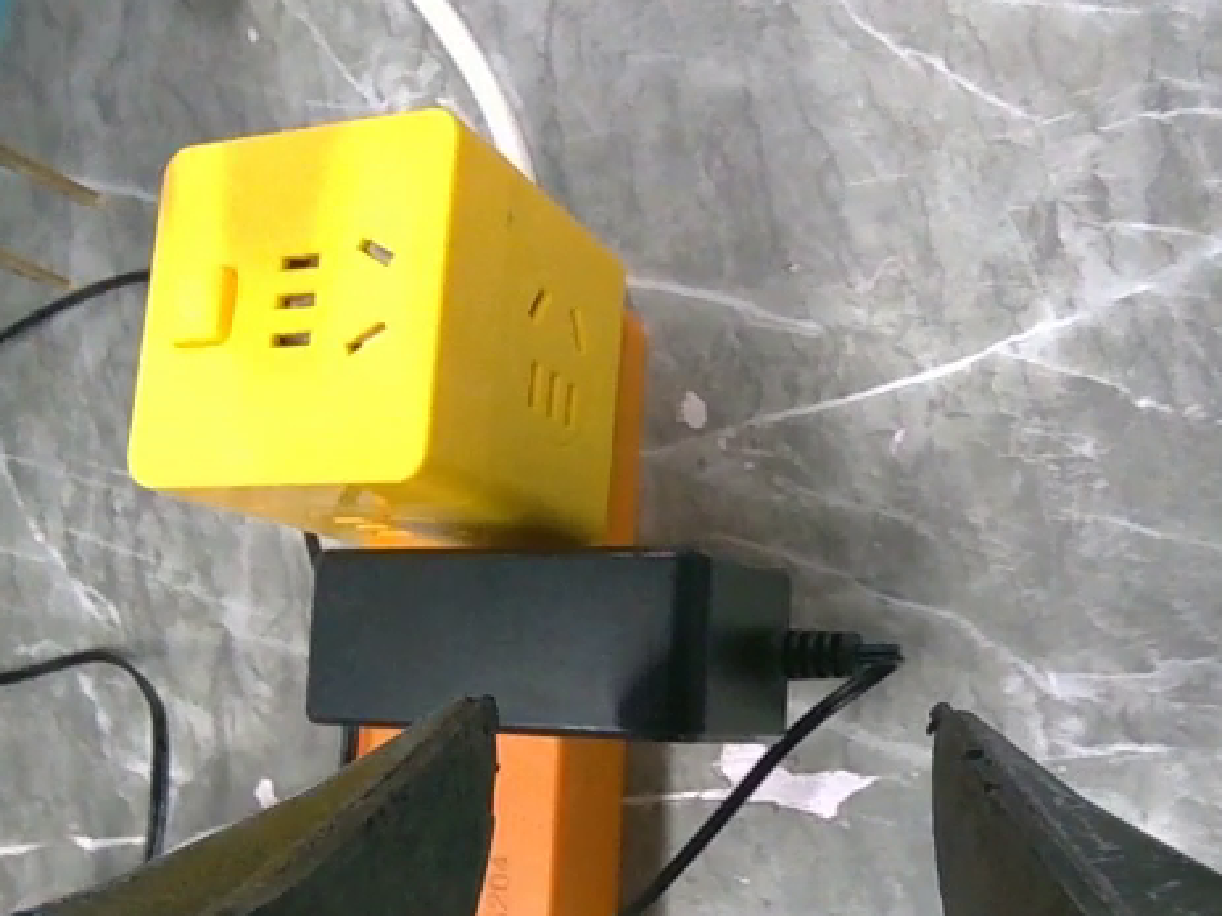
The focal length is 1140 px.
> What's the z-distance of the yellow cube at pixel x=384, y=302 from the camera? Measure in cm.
The depth is 17.2 centimetres.
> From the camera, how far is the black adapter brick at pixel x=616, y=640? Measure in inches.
6.8 inches.
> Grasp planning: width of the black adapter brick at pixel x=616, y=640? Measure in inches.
It's about 1.1 inches across.
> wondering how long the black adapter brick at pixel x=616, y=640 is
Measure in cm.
Estimated 7.9 centimetres.
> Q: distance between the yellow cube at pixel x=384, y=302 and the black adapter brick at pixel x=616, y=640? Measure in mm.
Roughly 62 millimetres.
